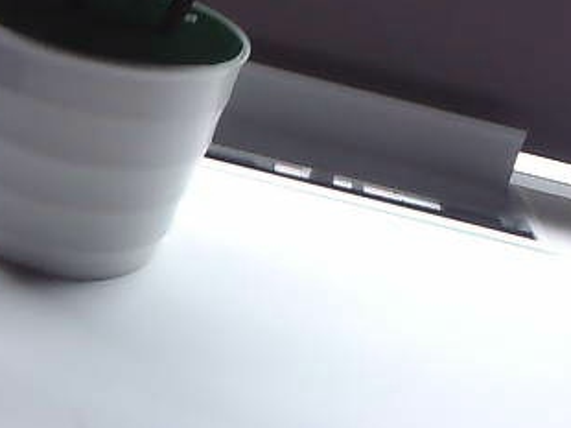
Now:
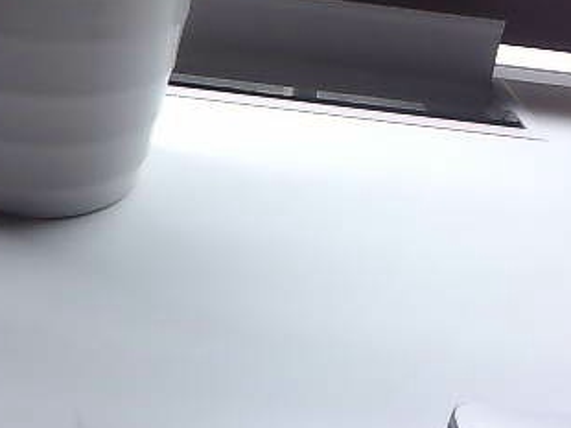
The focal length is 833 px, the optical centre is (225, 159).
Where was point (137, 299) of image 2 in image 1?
[147, 372]
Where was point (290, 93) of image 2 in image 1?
[308, 175]
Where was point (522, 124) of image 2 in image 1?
[533, 235]
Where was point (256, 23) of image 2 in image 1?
[286, 103]
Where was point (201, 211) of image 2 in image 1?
[216, 288]
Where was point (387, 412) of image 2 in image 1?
out of view
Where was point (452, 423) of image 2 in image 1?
out of view
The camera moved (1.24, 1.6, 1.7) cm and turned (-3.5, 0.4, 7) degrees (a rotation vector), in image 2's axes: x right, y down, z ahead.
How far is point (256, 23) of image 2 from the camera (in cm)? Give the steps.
In image 1: (286, 103)
Lens distortion: small
Without the rotation = (286, 103) rotated by (3.5, -0.4, -7) degrees = (270, 45)
Shift in y = 45 - 23 = 22 px
Pixels from centre = 45 - 159 = -114 px
Depth = (focal length * move down - pixels from centre * move ahead) / shift = (833 * 1.6 - (-114) * 1.7) / 22 = (1332.8 - (-193.8)) / 22 = 1526.6 / 22 = 69.4 cm
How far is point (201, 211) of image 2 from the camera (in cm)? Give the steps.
In image 1: (216, 288)
Lens distortion: small
Without the rotation = (216, 288) rotated by (3.5, -0.4, -7) degrees = (223, 237)
Shift in y = 237 - 211 = 26 px
Pixels from centre = 237 - 159 = 78 px
Depth = (focal length * move down - pixels from centre * move ahead) / shift = (833 * 1.6 - 78 * 1.7) / 26 = (1332.8 - 132.6) / 26 = 1200.2 / 26 = 46.2 cm
